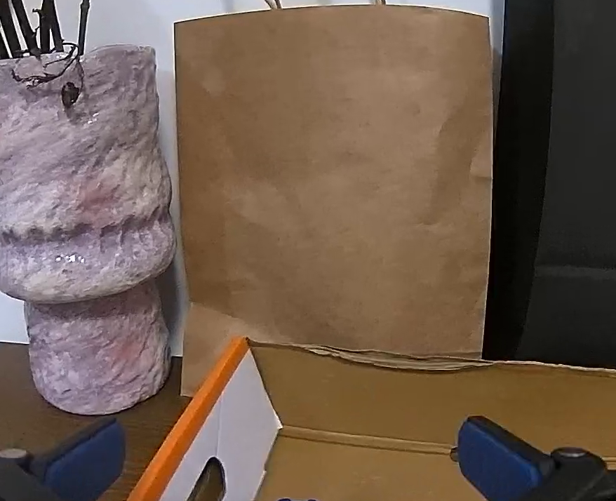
Question: Find the depth of the spot at <342, 128>.
Answer: approximately 313mm

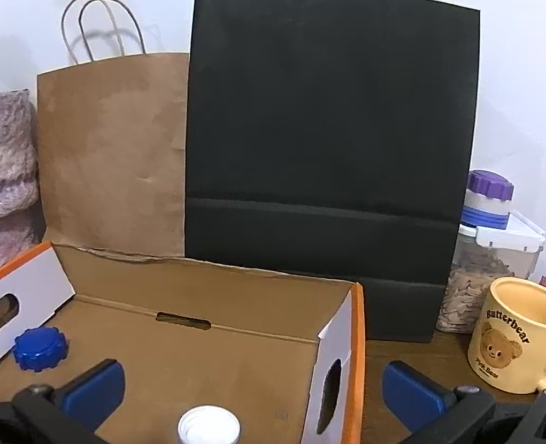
Question: Find the depth of the spot at <184, 361>.
Answer: approximately 333mm

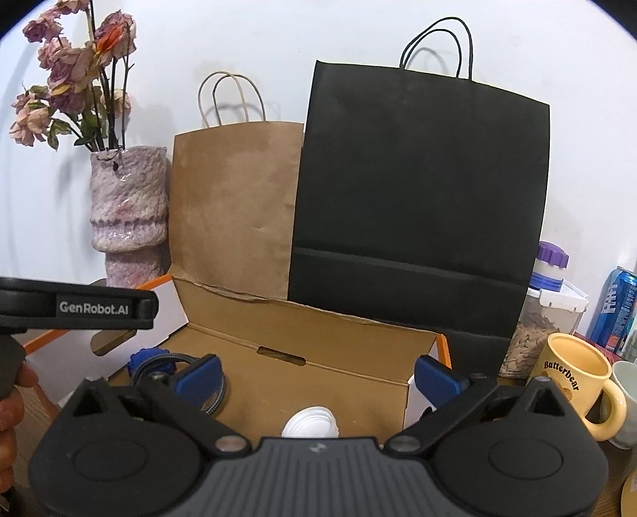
Question: Find the depth of the spot at <546, 247>.
Answer: approximately 258mm

